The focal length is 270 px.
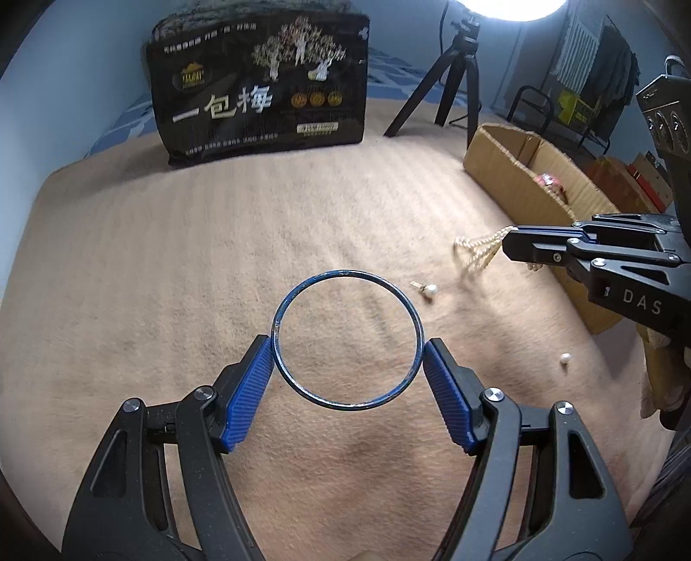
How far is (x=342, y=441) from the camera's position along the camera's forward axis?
121mm

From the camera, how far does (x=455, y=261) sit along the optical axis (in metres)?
0.20

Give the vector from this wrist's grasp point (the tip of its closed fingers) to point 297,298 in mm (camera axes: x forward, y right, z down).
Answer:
(38, -31, -18)

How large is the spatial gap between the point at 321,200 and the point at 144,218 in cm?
17.0

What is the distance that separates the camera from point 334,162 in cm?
26.3

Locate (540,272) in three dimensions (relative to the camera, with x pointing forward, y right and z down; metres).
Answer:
(0.204, 0.185, 0.001)

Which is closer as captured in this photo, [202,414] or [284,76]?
[202,414]

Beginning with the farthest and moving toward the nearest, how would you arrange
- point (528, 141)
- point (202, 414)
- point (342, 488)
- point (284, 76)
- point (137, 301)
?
point (528, 141), point (284, 76), point (137, 301), point (342, 488), point (202, 414)

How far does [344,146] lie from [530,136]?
0.907 ft

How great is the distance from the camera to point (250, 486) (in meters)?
0.10

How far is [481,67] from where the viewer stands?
50.83 inches

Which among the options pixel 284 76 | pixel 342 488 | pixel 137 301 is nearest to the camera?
pixel 342 488

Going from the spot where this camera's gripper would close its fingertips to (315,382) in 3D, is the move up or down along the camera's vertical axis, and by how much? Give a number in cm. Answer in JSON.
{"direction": "down", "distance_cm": 2.7}

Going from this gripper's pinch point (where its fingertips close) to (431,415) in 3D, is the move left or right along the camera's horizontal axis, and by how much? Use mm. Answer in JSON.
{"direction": "right", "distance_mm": 50}

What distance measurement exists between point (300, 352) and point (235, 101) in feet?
0.83

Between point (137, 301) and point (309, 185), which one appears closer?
point (137, 301)

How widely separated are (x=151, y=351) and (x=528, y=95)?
243.0 cm

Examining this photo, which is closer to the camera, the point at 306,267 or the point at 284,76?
the point at 306,267

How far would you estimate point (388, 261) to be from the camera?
193mm

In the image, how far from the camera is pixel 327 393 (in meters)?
0.14

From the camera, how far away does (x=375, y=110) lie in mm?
363

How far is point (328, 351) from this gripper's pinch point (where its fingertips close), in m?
0.03

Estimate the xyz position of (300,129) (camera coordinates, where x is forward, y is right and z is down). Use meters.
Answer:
(0.259, -0.050, -0.157)

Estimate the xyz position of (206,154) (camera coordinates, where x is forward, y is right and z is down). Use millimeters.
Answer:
(246, -156, -131)

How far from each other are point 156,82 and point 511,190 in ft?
1.25

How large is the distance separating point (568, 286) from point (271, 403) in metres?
0.27

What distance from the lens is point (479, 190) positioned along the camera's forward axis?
0.875 ft
